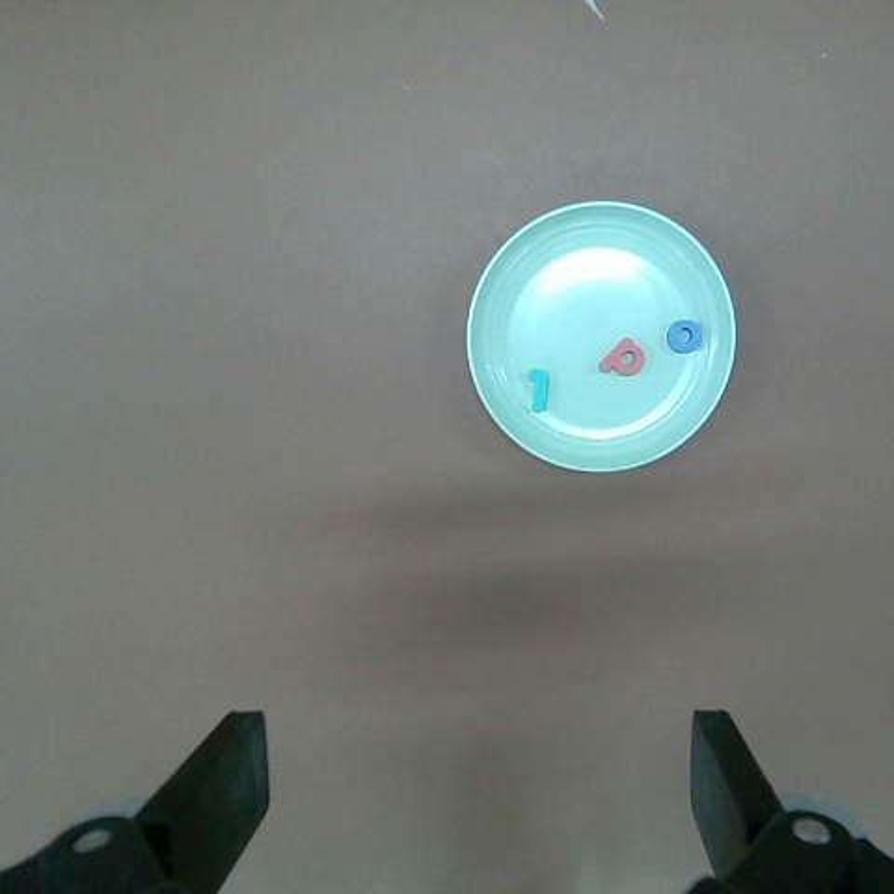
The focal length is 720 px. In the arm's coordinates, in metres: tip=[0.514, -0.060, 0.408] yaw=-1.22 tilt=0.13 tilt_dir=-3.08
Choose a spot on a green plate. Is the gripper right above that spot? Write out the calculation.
Green plate: at (602, 326)
Going straight down, the gripper lands at: (532, 426)
Gap right in the image ≈ 0.053 m
Gap up in the image ≈ 0.073 m
Image right, in the arm's axes = (cos(yaw), sin(yaw)) = (cos(-1.22), sin(-1.22)) = (0.344, -0.939)
Image up, in the arm's axes = (-sin(yaw), cos(yaw)) = (0.939, 0.344)
Move = gap right * image right + gap up * image up = 0.053 * (0.344, -0.939) + 0.073 * (0.939, 0.344) = (0.087, -0.025) m
New position = tip + move = (0.514, -0.060) + (0.087, -0.025) = (0.601, -0.085) m
Distance to move = sqrt(0.087^2 + (-0.025)^2) = 0.091 m
Lined up (within 0.02 m)? 0.091 >= 0.02, so no
